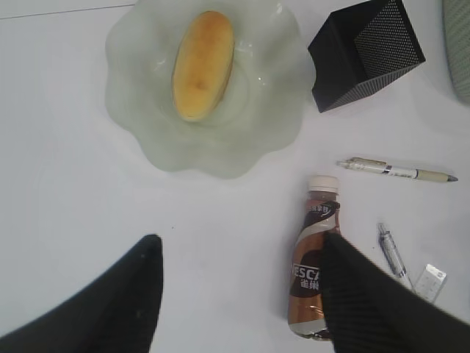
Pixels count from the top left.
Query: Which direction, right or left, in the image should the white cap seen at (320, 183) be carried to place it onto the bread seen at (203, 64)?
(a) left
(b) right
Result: (a)
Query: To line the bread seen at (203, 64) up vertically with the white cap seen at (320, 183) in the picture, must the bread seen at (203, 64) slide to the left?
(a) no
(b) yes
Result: (a)
